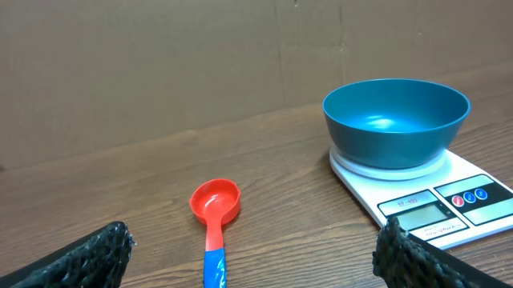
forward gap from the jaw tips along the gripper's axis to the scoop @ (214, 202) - 210 mm
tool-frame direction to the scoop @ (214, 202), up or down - down
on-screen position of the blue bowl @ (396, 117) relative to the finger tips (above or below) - above
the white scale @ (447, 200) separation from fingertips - 285 mm
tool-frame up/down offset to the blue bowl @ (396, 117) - 65 mm down
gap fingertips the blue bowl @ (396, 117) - 379 mm
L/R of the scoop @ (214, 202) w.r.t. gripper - left
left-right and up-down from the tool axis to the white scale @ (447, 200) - 211 mm right, 109 mm down
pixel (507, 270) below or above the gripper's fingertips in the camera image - below
